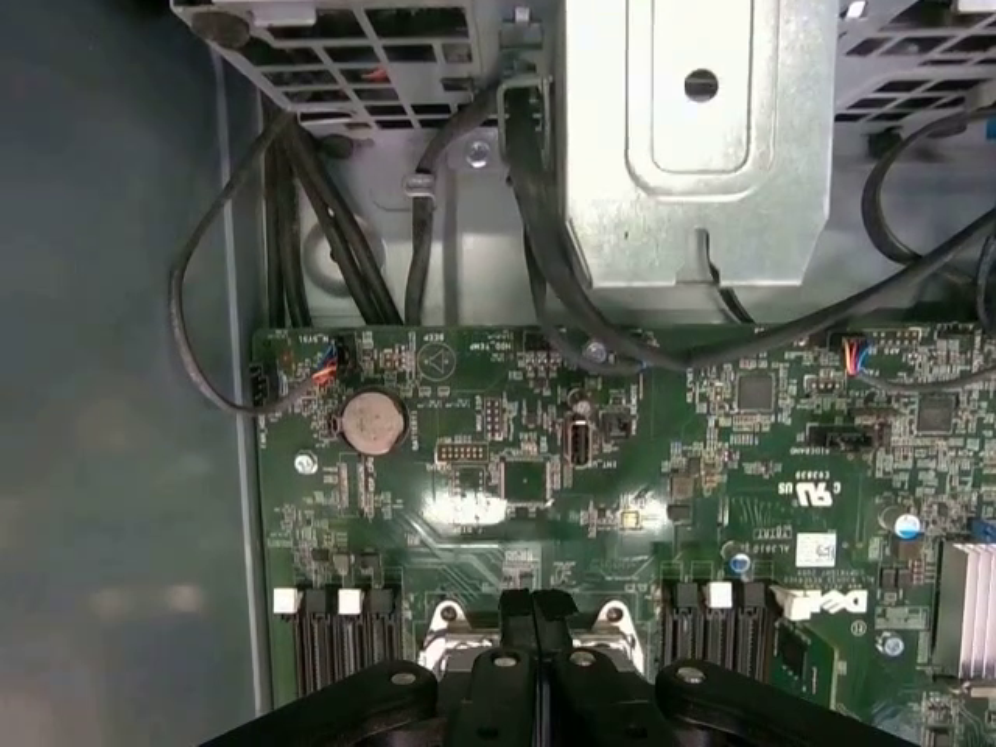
Query: I'd like to know the width of the coin battery near (371, 417).
Result: About 0.9 inches across.
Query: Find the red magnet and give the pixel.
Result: I can't find the red magnet in this picture.
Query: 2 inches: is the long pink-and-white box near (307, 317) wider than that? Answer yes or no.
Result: I can't tell, because I don't see any long pink-and-white box.
